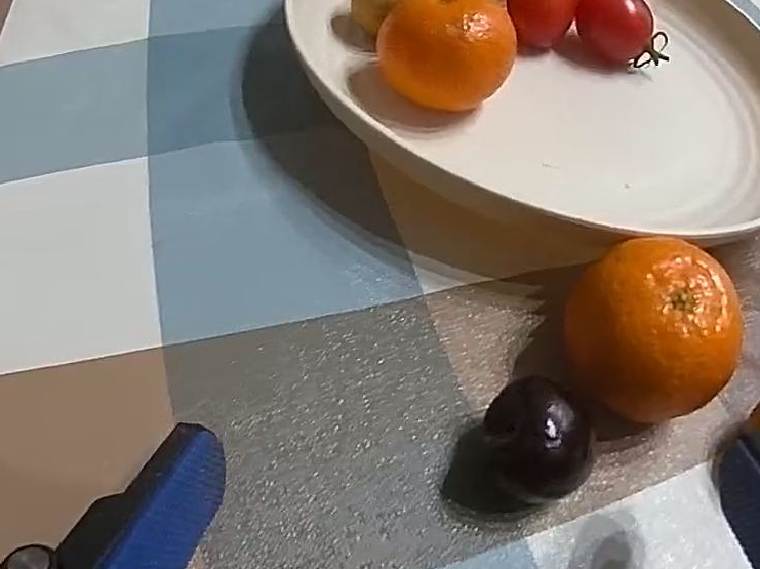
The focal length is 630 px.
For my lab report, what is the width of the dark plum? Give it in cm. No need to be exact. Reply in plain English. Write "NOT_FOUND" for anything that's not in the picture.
2 cm, roughly.
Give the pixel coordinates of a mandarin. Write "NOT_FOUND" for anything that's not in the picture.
(448, 48)
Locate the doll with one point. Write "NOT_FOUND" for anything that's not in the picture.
NOT_FOUND
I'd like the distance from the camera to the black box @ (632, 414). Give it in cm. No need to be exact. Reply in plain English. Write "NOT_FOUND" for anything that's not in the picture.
NOT_FOUND
